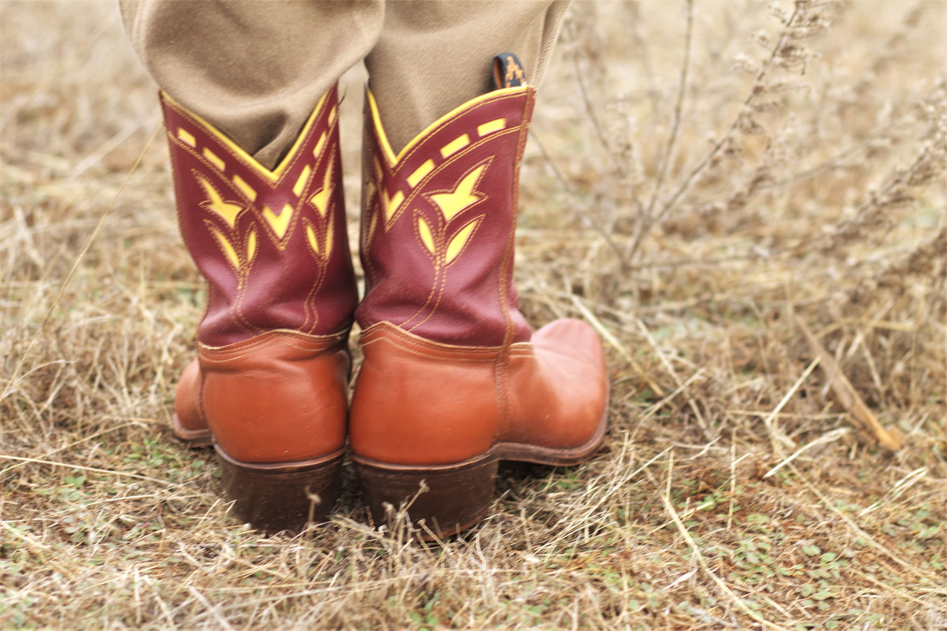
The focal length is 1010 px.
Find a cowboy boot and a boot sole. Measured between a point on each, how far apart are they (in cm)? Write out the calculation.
Cowboy boot: pixel (459, 324), depth: about 57.3 cm
Boot sole: pixel (455, 483), depth: about 59.1 cm
Offset in the image plane: about 9.4 cm
Depth offset = 59.1 - 57.3 = 1.8 cm
Total distance = sqrt(offset in the image plane^2 + depth offset^2) = sqrt(9.4^2 + 1.8^2) = 9.6 cm
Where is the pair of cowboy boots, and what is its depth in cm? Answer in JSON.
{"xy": [407, 320], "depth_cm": 57.2}
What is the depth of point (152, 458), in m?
0.665
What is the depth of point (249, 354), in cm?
56.4
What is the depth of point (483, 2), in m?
0.544
